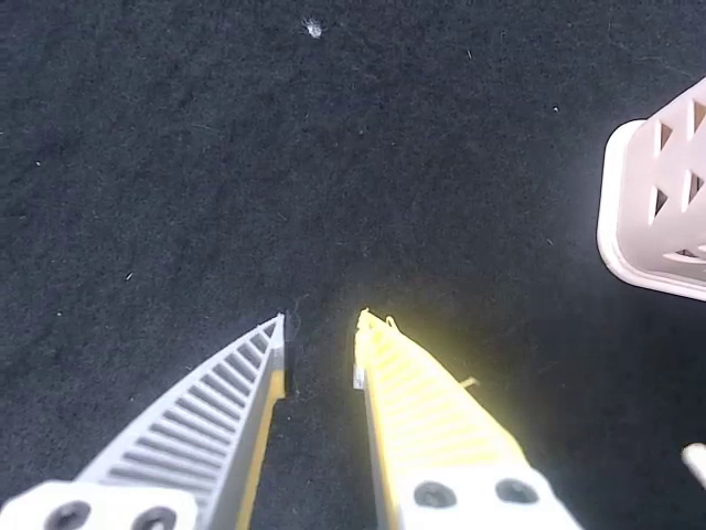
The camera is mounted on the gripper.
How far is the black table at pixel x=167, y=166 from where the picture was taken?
19.4 centimeters.
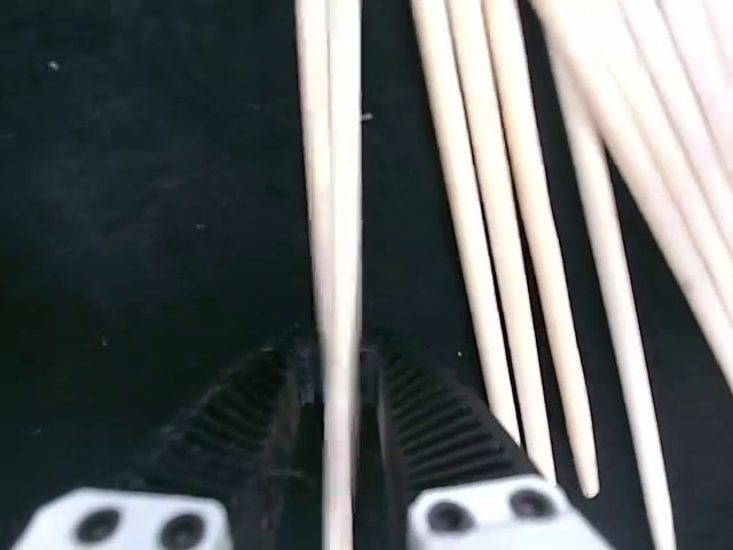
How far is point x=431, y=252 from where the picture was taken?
12.3 centimeters.
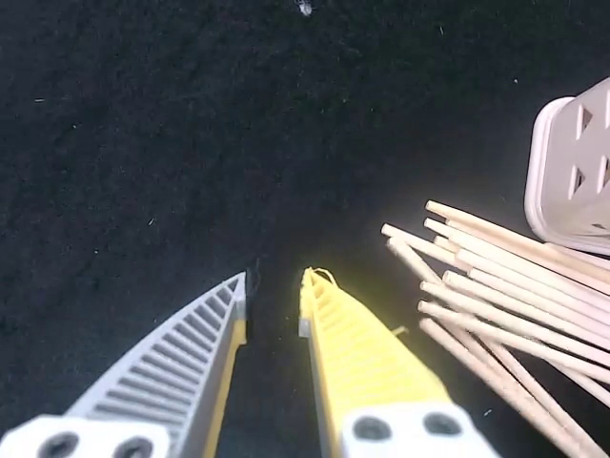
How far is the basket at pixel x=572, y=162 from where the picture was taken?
18.9 centimeters.
